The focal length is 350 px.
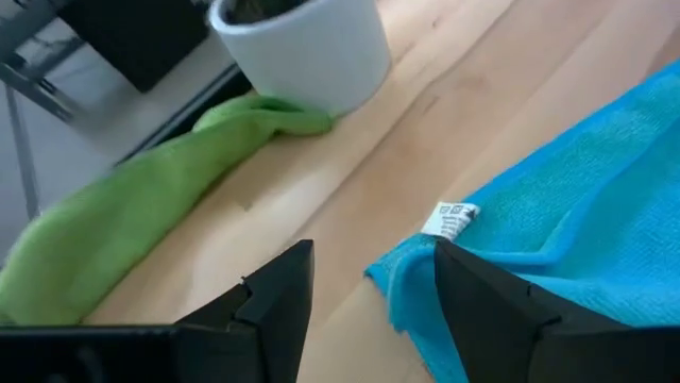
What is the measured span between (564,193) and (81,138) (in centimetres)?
269.6

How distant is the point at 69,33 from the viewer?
2.295 metres

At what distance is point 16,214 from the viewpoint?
1946mm

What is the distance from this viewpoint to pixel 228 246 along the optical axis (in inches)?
8.15

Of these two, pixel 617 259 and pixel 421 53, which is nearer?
pixel 617 259

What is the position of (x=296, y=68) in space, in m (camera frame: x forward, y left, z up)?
(0.198, 0.027, 0.072)

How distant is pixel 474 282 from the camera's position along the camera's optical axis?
7.9cm

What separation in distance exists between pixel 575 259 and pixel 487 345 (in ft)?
0.299

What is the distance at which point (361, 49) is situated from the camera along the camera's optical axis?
20.8 centimetres

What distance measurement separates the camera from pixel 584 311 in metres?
0.063

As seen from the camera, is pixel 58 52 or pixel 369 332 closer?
pixel 369 332

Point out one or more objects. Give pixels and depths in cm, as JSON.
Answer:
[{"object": "white care tag", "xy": [449, 217], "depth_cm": 16.1}]

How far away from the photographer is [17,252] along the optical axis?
0.186 meters

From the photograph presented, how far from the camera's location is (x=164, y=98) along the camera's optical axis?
6.851 ft

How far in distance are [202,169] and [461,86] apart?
17.2 cm

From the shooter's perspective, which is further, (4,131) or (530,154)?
(4,131)

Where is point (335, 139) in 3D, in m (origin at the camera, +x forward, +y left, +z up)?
(0.223, 0.005, 0.035)

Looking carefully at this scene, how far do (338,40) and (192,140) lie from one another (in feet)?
0.349
